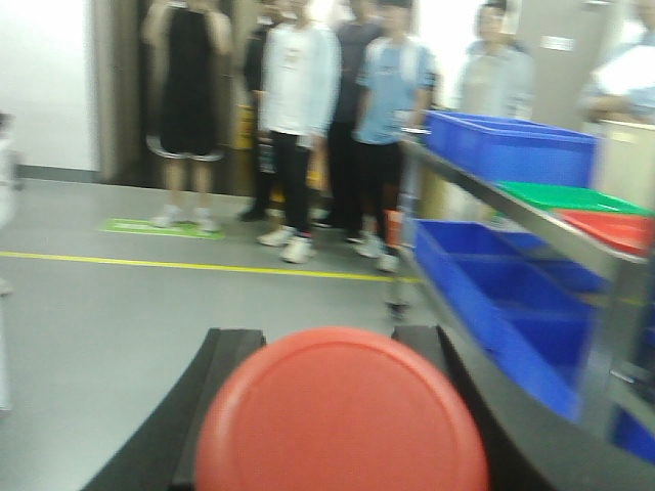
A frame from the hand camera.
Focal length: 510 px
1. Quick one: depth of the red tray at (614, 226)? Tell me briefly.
That's 3.7 feet.
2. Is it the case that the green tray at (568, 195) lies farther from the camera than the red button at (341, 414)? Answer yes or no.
Yes
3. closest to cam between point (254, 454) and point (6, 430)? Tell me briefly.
Point (254, 454) is nearer.
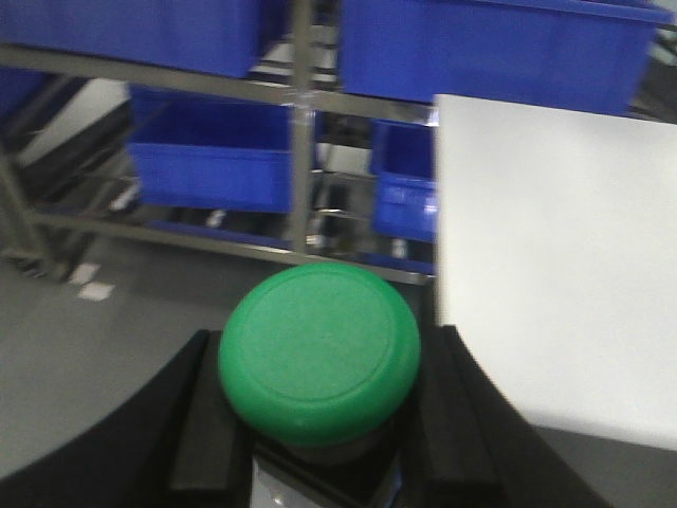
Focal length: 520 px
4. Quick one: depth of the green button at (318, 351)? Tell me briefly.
That's 0.3 feet.
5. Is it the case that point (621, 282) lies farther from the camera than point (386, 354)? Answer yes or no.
Yes
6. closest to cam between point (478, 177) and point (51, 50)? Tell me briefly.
Point (478, 177) is nearer.
